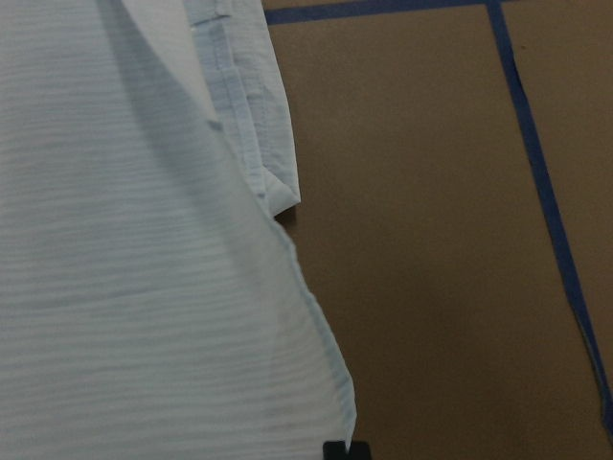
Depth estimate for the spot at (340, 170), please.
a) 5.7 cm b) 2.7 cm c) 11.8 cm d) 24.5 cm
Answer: d) 24.5 cm
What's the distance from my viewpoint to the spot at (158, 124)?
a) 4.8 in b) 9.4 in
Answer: b) 9.4 in
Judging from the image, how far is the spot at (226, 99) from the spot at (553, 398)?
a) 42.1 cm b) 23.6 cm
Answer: b) 23.6 cm
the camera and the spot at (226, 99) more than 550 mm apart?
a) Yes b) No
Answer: b) No
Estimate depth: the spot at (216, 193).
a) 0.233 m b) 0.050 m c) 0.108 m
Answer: a) 0.233 m
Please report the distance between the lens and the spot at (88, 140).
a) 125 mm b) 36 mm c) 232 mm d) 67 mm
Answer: c) 232 mm
